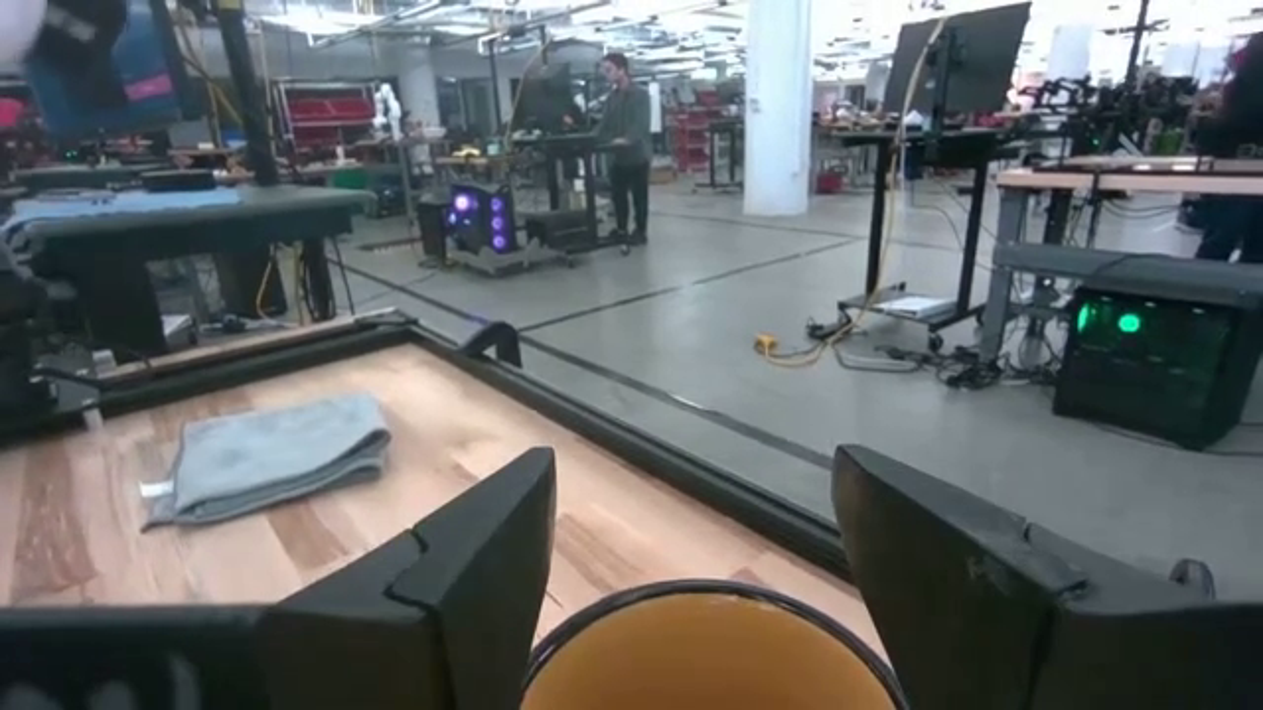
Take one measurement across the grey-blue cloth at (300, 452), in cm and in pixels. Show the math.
True size ≈ 15.7 cm
Endpoints: (171, 479), (390, 435)
Size in pixels = sqrt((390 - 171)^2 + (479 - 435)^2) = 223 px
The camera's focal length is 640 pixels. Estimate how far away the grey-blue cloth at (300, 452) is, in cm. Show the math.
Distance from the camera = focal length * true size / size in pixels = 640 * 15.7 / 223 = 45.1 cm
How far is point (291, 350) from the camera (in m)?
0.716
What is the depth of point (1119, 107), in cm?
247.5
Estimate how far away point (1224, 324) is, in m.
1.976
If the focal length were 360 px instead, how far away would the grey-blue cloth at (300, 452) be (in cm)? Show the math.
Distance from the camera = focal length * true size / size in pixels = 360 * 15.7 / 223 = 25.3 cm
